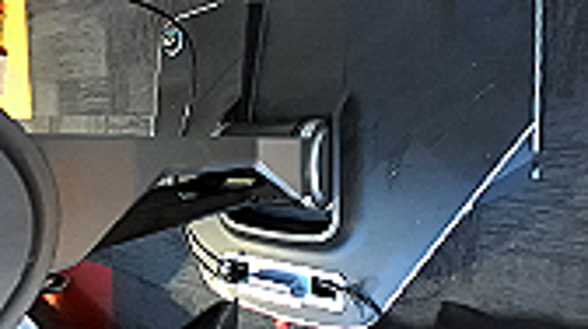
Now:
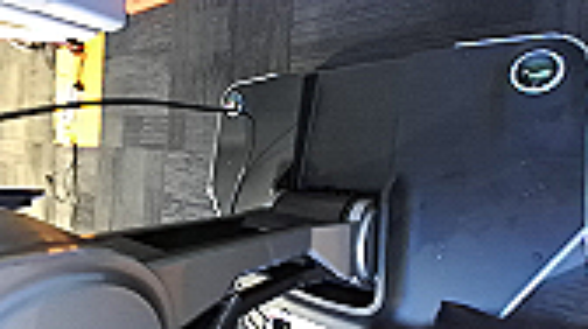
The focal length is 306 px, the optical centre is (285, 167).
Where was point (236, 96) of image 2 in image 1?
[176, 32]
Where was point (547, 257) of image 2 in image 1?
[498, 155]
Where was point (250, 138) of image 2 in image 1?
[192, 74]
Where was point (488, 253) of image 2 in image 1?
[441, 161]
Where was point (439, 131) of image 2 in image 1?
[390, 42]
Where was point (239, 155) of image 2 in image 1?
[183, 97]
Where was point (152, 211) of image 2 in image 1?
hidden
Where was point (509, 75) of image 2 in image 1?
out of view
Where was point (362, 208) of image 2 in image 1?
[313, 126]
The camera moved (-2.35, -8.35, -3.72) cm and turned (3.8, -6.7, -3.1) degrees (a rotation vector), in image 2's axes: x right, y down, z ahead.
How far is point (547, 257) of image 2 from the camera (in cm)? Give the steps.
In image 1: (498, 155)
Lens distortion: small
Corrected for the turn = (498, 155) rotated by (-3.8, 6.7, 3.1) degrees = (556, 189)
Disparity in y = 189 - 257 = -68 px
Pixels from centre = 189 - 167 = 22 px
Depth = (focal length × move down - pixels from centre × move ahead) / disparity = (306 × (-8.35) - 22 × (-3.72)) / (-68) = (-2555.1 - (-81.84)) / (-68) = -2473.26 / (-68) = 36.4 cm
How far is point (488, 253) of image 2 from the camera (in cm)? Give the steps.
In image 1: (441, 161)
Lens distortion: small
Corrected for the turn = (441, 161) rotated by (-3.8, 6.7, 3.1) degrees = (489, 192)
Disparity in y = 192 - 253 = -61 px
Pixels from centre = 192 - 167 = 25 px
Depth = (focal length × move down - pixels from centre × move ahead) / disparity = (306 × (-8.35) - 25 × (-3.72)) / (-61) = (-2555.1 - (-93)) / (-61) = -2462.1 / (-61) = 40.4 cm
